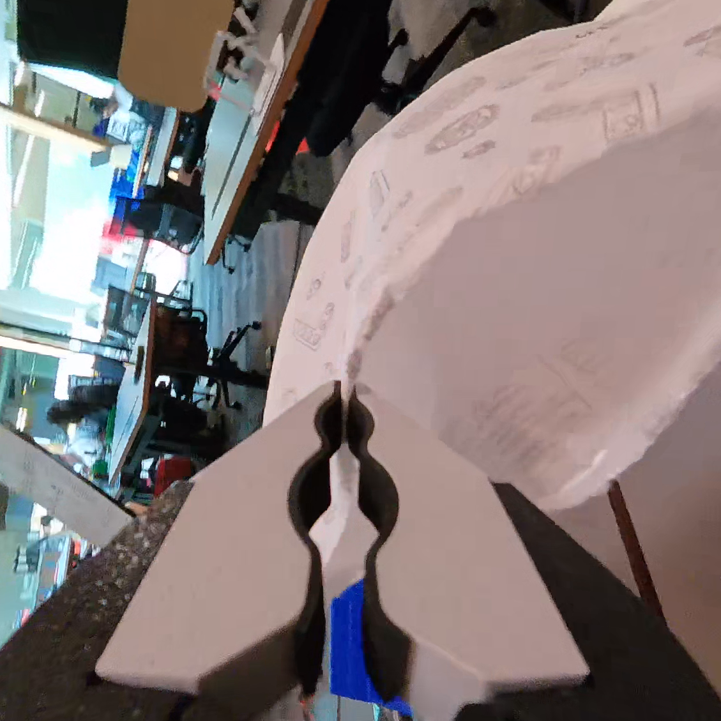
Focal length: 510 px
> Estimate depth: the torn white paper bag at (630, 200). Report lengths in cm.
Approximately 12.5 cm
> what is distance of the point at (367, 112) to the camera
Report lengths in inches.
Approximately 115.2 in
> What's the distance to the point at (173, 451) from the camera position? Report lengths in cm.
Approximately 377.9 cm
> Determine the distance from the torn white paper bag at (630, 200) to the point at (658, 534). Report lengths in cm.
Approximately 38.3 cm
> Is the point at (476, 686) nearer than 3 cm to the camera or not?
No
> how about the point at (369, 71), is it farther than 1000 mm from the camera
Yes
